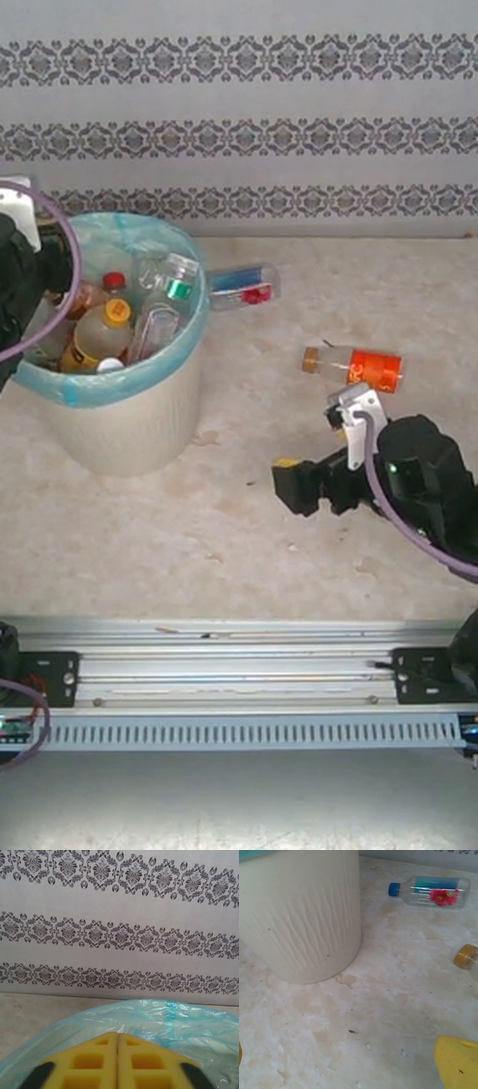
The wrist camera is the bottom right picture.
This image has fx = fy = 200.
In the gripper's forward direction, the gap from the tips to the blue-capped bottle near (432, 892) measures 37.4 cm.
Measured sideways from the fingers, the position of the blue-capped bottle near (432, 892) is 20.6 cm right.
Judging by the wrist camera, the tool tip reaches alignment with the blue-capped bottle near (432, 892) by moving up.
